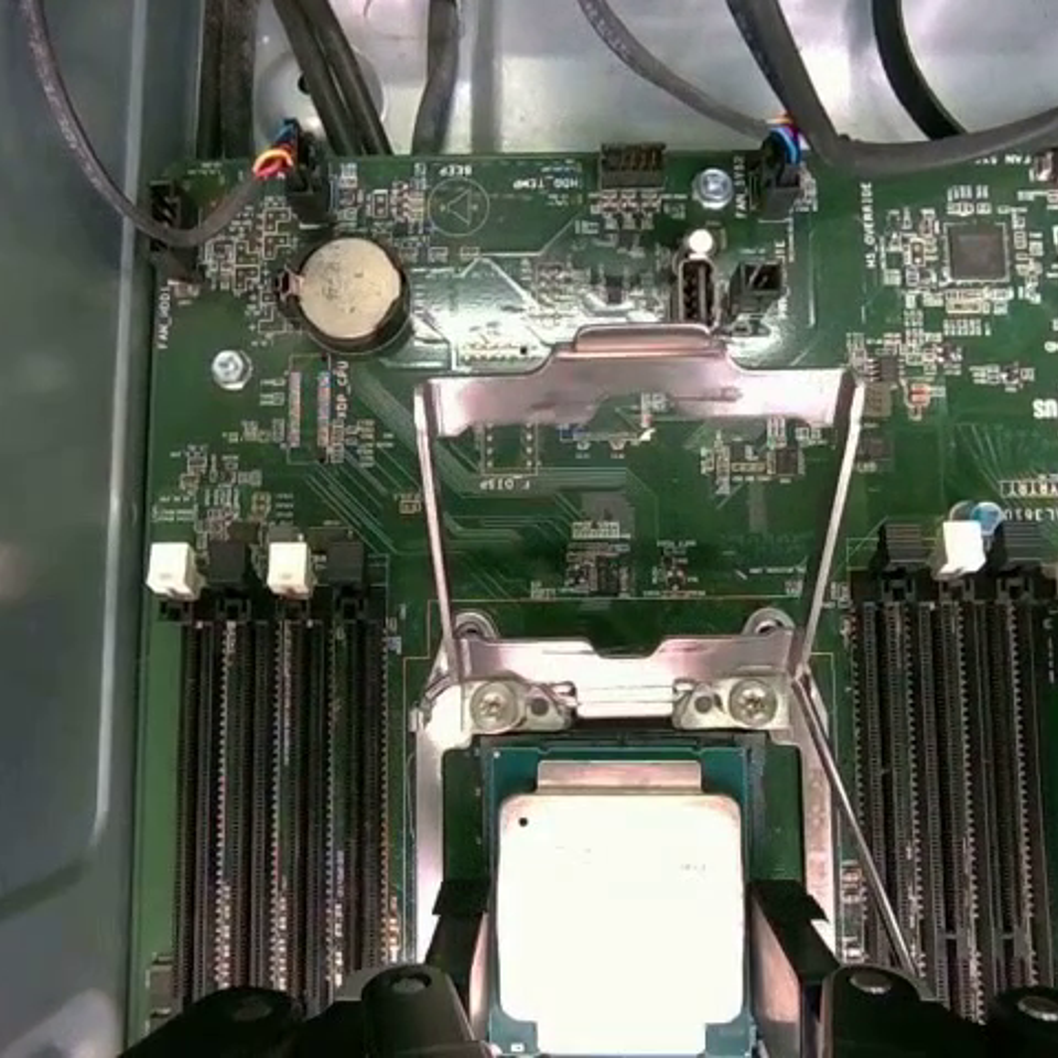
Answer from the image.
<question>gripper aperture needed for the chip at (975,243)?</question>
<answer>roughly 1.1 centimetres</answer>
